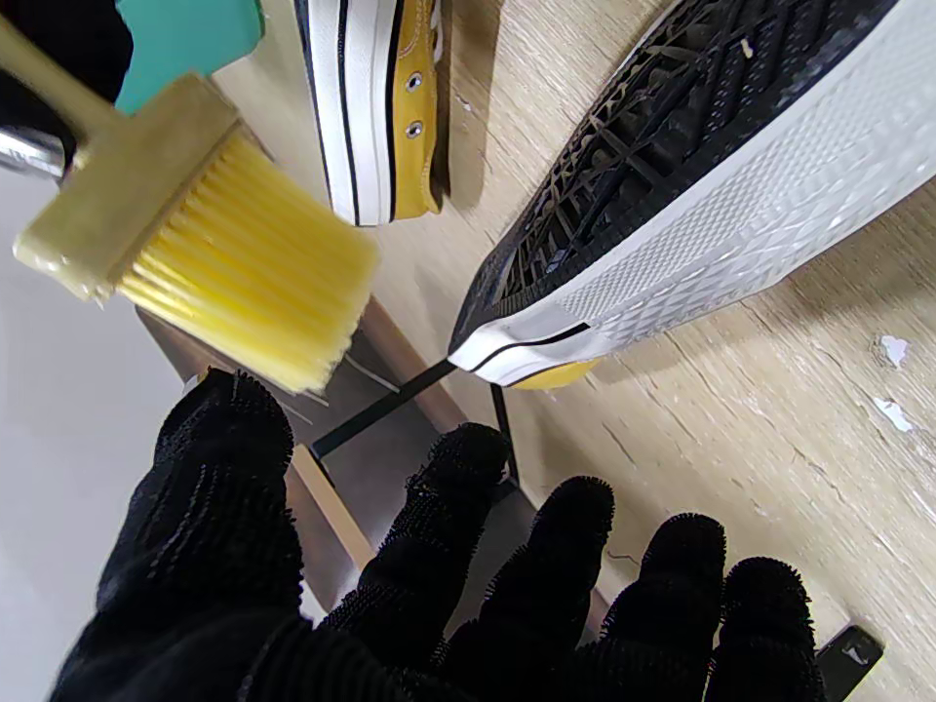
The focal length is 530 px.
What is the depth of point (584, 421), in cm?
32.6
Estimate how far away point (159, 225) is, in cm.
14.1
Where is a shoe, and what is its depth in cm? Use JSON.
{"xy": [371, 37], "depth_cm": 20.9}
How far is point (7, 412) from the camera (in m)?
0.51
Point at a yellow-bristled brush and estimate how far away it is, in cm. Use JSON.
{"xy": [180, 227], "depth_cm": 14.4}
